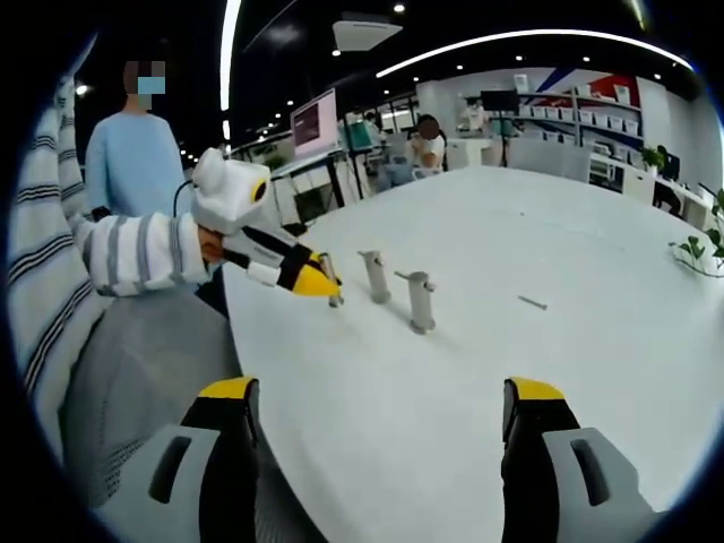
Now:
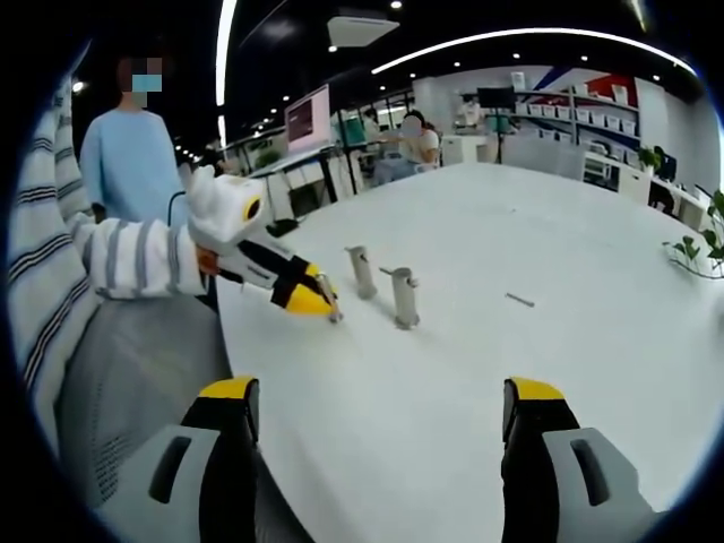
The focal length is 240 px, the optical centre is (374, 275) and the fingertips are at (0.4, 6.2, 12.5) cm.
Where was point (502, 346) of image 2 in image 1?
[513, 349]
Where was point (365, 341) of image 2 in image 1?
[379, 344]
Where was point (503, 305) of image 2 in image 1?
[514, 308]
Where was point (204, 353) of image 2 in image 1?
[213, 358]
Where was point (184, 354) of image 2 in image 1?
[191, 355]
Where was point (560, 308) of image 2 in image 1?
[569, 310]
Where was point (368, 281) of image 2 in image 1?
[382, 285]
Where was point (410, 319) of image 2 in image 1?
[425, 323]
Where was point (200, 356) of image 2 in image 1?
[209, 361]
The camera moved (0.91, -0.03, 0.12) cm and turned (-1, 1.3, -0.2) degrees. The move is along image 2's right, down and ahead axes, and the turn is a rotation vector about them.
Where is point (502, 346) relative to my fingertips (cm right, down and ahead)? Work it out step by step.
Same point in image 1: (513, 349)
Lens distortion: too large to triangulate
Depth by eye ≈ 20.1 cm
Right of the camera ≈ 12.4 cm
Down from the camera ≈ 6.9 cm
Offset = (right, down, depth) − fingertips = (12.4, 6.9, 20.1) − (0.4, 6.2, 12.5) = (12.0, 0.7, 7.6) cm
Would the fingertips close on that exact spot? no
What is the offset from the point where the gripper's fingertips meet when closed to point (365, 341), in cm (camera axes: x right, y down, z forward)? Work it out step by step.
Same point in image 1: (379, 344)
Lens distortion: small
With the camera's turn undone = (379, 344) rotated by (1, -1.3, 0.2) degrees = (373, 339)
Shift in x = 373 − 365 = 8 px, too small to triangulate
Depth by eye ≈ 24.4 cm
Right of the camera = (x − centre x) × depth ÷ focal length = (365 − 374) × 24.4 ÷ 240 = -0.9 cm
Down from the camera = (y − centre y) × depth ÷ focal length = (341 − 275) × 24.4 ÷ 240 = 6.7 cm
Offset = (right, down, depth) − fingertips = (-0.9, 6.7, 24.4) − (0.4, 6.2, 12.5) = (-1.3, 0.5, 11.9) cm
Would the fingertips close on that exact spot? no
